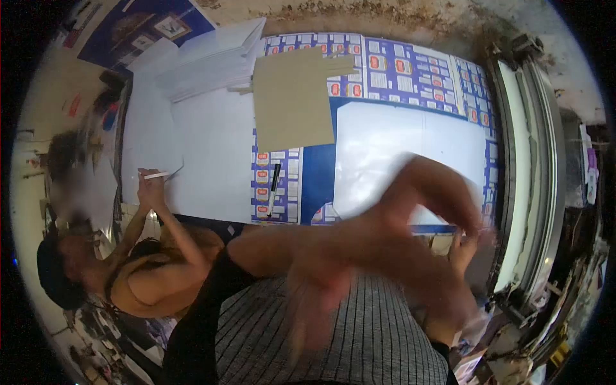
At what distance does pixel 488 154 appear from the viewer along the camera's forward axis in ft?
1.43

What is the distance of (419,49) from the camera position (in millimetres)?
429

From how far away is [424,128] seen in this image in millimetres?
454

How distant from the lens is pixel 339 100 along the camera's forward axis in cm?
48.2

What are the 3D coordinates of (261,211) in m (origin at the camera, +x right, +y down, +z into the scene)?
(-0.143, 0.048, 0.538)

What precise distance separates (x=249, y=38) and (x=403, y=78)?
431mm

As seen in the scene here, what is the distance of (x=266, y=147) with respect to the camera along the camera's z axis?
0.52 metres

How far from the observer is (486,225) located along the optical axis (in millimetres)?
460

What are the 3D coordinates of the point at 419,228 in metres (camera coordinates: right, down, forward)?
(0.331, 0.106, 0.545)

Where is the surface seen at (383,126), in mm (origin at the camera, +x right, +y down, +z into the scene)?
(182, -176, 470)

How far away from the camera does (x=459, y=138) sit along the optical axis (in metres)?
0.44

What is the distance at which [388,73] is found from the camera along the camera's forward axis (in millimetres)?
456

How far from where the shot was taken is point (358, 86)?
0.47 metres
